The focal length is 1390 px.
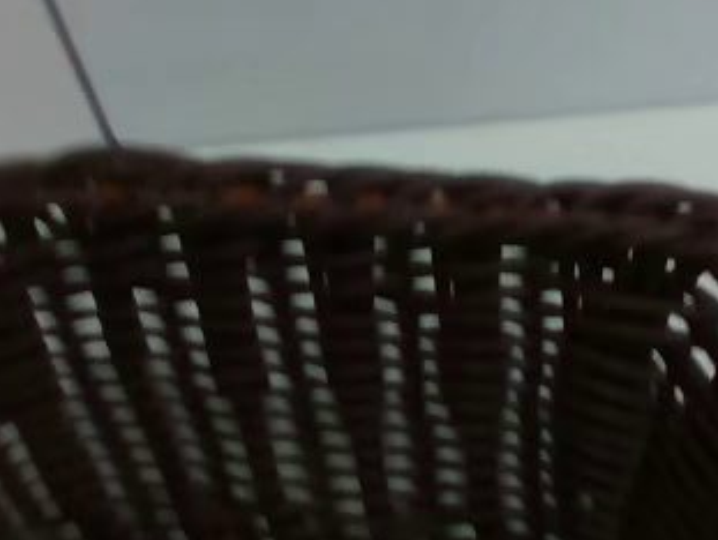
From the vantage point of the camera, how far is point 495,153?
1.601ft

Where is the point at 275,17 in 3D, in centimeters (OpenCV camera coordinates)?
(-2.7, -8.1, 45.5)

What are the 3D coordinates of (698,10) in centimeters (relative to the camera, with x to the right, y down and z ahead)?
(10.7, -8.2, 44.8)

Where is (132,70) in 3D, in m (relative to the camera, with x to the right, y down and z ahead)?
(-0.076, -0.067, 0.476)

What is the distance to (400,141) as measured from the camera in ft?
1.64

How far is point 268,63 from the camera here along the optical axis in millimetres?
472

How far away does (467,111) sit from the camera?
1.609ft

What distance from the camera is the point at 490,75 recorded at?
47.4 cm

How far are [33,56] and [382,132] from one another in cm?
12.2

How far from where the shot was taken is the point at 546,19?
452 millimetres

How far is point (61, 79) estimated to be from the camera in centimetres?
48.0

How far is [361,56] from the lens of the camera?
46.8 centimetres

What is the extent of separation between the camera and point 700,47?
46.0cm
